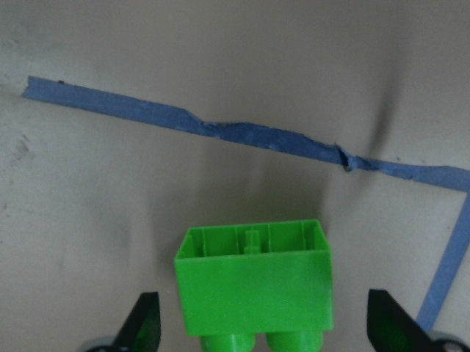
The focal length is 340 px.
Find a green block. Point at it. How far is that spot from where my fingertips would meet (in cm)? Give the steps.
Where the fingertips would meet: pixel (262, 301), depth ≈ 16.0 cm
Green block: pixel (252, 279), depth ≈ 13.6 cm
Ahead = object depth − fingertip depth = 13.6 − 16.0 = -2.4 cm
Right of the fingertips ≈ -0.6 cm
Down from the fingertips ≈ -1.8 cm
Straight-line distance = √(ahead² + right² + down²) = √((-2.4)² + (-0.6)² + (-1.8)²) = 3.1 cm
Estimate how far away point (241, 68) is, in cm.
14.6
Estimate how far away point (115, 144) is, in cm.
15.8
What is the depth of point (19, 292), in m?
0.182
